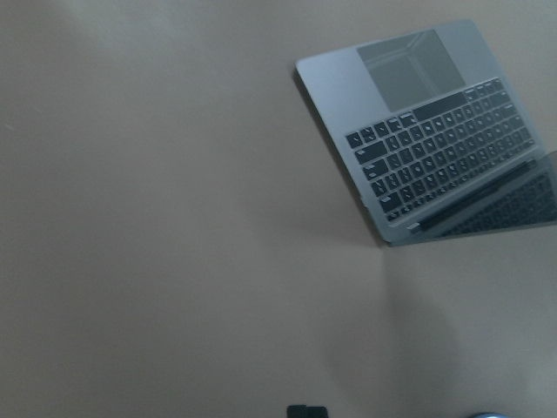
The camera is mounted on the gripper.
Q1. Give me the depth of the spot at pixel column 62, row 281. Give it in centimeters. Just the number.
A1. 29.5

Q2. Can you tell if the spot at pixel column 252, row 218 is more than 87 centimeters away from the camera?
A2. No

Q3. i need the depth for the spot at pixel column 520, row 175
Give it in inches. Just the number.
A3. 19.3

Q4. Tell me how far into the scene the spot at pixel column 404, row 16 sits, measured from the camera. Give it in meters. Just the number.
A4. 0.511

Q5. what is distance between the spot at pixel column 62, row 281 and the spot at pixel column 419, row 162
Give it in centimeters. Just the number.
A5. 36.0

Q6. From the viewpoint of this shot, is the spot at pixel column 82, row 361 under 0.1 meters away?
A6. No

